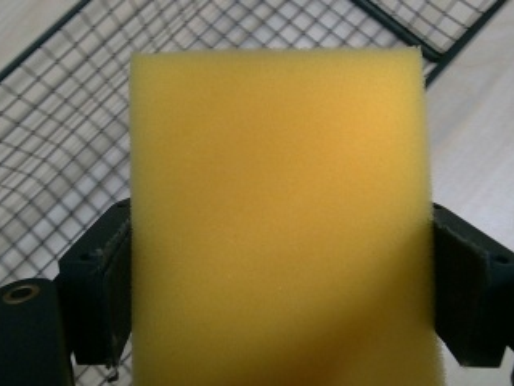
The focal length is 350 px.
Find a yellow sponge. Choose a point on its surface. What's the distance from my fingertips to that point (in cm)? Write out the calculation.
Where the fingertips would meet: pixel (272, 216), depth ~ 11.4 cm
Yellow sponge: pixel (280, 217), depth ~ 7.5 cm
Forward = object depth - fingertip depth = 7.5 - 11.4 = -3.9 cm
Right of the fingertips ~ -0.2 cm
Down from the fingertips ~ -0.2 cm
Straight-line distance = sqrt(forward**2 + right**2 + down**2) = sqrt((-3.9)**2 + (-0.2)**2 + (-0.2)**2) = 3.9 cm
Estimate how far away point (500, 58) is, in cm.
23.0
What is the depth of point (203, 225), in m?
0.07
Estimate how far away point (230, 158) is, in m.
0.08
